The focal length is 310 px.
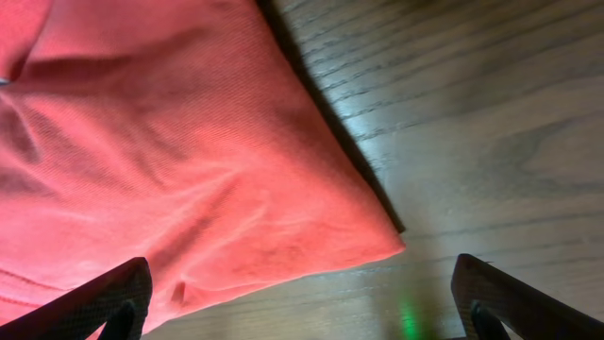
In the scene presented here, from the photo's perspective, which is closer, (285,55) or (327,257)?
(285,55)

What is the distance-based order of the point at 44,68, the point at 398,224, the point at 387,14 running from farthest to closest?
the point at 398,224, the point at 44,68, the point at 387,14

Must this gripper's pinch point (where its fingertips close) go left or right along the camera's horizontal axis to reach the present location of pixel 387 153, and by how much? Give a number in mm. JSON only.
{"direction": "right", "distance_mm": 39}

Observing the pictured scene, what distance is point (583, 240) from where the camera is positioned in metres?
0.15

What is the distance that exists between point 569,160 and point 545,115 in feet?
0.09

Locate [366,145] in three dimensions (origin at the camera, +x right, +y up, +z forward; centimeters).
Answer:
(2.9, 1.0, 13.2)

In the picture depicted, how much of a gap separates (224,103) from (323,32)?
0.05 metres

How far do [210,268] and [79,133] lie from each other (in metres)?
0.10

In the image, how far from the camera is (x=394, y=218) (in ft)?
0.51

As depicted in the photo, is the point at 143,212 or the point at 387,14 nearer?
the point at 387,14

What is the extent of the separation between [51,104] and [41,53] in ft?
0.07

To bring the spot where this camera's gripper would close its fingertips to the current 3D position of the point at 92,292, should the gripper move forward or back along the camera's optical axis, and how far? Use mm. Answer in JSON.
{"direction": "back", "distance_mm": 22}

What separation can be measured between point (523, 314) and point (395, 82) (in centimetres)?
8.2

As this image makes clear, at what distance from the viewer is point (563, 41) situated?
0.10 metres

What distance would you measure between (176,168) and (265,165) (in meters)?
0.04

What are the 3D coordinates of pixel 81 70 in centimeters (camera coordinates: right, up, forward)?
(-8.8, 4.0, 12.3)

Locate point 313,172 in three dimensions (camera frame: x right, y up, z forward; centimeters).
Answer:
(0.6, -0.2, 13.3)

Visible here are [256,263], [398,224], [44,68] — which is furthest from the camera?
[256,263]

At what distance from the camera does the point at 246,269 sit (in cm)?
18.4

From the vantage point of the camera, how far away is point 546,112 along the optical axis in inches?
4.57

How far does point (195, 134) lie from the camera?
4.99 inches

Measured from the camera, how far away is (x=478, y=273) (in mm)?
81

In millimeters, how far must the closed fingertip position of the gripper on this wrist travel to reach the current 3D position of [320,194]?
52

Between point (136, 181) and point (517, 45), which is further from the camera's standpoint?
point (136, 181)

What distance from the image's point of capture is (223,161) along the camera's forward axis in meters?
0.13

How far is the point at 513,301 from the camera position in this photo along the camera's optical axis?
68mm

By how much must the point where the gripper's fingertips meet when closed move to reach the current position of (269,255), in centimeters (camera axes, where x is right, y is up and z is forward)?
(-1.7, -1.5, 8.2)
